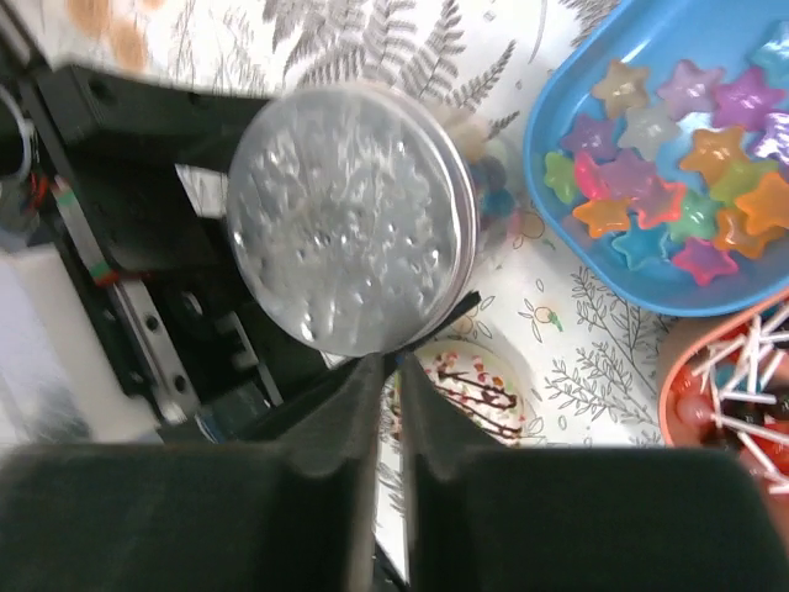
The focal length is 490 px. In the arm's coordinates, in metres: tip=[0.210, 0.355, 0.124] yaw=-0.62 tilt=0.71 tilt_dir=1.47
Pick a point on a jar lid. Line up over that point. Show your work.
Jar lid: at (351, 210)
Going straight down, the gripper lands at: (395, 359)
Offset right in the picture ≈ -0.014 m
Offset up in the picture ≈ 0.045 m
Picture right, in the arm's axes = (cos(yaw), sin(yaw)) = (cos(-0.62), sin(-0.62)) = (0.814, -0.581)
Picture up, in the arm's axes = (-sin(yaw), cos(yaw)) = (0.581, 0.814)
Move = offset right * picture right + offset up * picture up = -0.014 * (0.814, -0.581) + 0.045 * (0.581, 0.814) = (0.015, 0.045) m
Goal = tip + move = (0.210, 0.355) + (0.015, 0.045) = (0.225, 0.400) m
Length of the move = sqrt(0.015^2 + 0.045^2) = 0.047 m
Lined up before the move (within 0.02 m)? 0.047 >= 0.02, so no
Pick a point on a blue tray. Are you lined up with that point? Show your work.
Blue tray: at (654, 33)
Going straight down, the gripper lands at: (395, 359)
Offset right in the picture ≈ 0.065 m
Offset up in the picture ≈ 0.107 m
Picture right, in the arm's axes = (cos(yaw), sin(yaw)) = (cos(-0.62), sin(-0.62)) = (0.814, -0.581)
Picture up, in the arm's axes = (-sin(yaw), cos(yaw)) = (0.581, 0.814)
Move = offset right * picture right + offset up * picture up = 0.065 * (0.814, -0.581) + 0.107 * (0.581, 0.814) = (0.115, 0.049) m
Goal = tip + move = (0.210, 0.355) + (0.115, 0.049) = (0.325, 0.404) m
Length of the move = sqrt(0.115^2 + 0.049^2) = 0.125 m
Lined up (within 0.02 m)? 0.125 >= 0.02, so no
